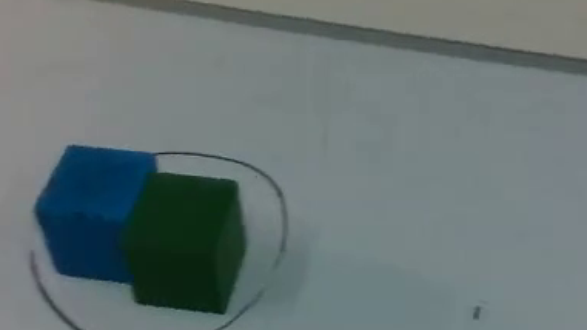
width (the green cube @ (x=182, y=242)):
0.066 meters.
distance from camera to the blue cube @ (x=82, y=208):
0.471 meters.
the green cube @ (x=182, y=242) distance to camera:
0.456 meters.
